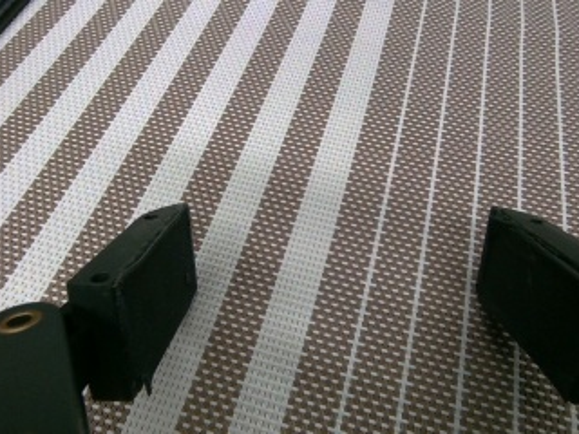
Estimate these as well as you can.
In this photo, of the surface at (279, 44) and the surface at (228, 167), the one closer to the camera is the surface at (228, 167).
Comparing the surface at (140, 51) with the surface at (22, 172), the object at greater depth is the surface at (140, 51).
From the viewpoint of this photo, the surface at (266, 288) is 0.10 metres away.
